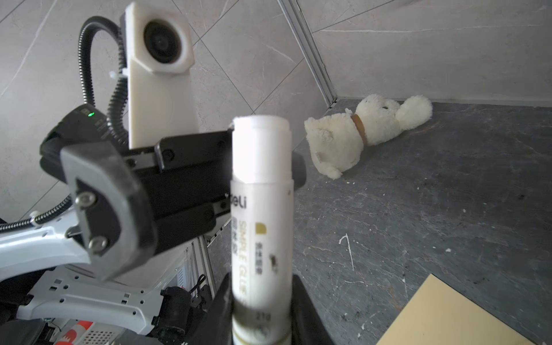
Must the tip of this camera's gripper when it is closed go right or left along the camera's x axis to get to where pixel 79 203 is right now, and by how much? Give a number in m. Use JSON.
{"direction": "left", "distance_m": 0.081}

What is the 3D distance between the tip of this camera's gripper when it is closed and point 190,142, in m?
0.09

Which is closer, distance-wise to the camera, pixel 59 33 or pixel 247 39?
pixel 59 33

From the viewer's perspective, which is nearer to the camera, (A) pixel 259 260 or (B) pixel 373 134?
(A) pixel 259 260

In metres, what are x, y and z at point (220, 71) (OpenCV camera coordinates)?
(-0.137, -0.298, 0.607)

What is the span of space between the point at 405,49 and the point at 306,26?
32.6 cm

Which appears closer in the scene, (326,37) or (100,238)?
(100,238)

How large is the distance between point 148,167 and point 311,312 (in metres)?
0.11

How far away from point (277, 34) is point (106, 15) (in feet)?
1.52

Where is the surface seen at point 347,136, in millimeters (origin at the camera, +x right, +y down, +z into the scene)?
(197, -79, 454)

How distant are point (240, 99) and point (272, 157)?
64.0 cm

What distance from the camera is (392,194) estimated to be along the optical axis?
39.5 centimetres

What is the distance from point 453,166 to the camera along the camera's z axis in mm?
357

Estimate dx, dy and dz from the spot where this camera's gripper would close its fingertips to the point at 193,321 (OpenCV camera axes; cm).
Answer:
(-15.1, 25.3, 32.7)

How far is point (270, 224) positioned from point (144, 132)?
4.04 inches

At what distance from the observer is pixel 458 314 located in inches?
9.90

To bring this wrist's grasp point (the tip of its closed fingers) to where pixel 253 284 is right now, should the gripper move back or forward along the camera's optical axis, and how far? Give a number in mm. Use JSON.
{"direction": "back", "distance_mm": 27}

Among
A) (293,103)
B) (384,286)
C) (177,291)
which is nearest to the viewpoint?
(384,286)

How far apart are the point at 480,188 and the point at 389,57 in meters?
0.36

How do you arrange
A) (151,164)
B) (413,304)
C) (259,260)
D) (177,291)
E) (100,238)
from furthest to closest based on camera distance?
(177,291) > (413,304) > (151,164) > (100,238) > (259,260)

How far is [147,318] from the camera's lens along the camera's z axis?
1.176 ft

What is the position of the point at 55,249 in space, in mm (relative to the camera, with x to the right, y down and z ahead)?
(-244, 84, 226)

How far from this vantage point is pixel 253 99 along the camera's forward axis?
67.6 centimetres

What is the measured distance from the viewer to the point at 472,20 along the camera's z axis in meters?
0.35

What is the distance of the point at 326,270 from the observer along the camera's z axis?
384 millimetres

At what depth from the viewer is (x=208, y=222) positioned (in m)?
0.14

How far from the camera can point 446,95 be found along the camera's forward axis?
46.1cm
